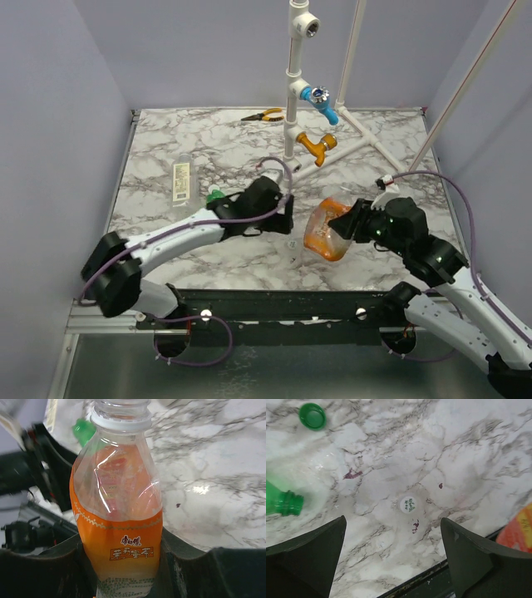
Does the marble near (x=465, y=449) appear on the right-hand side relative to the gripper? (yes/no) yes
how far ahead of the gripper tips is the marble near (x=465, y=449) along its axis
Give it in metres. roughly 0.171m
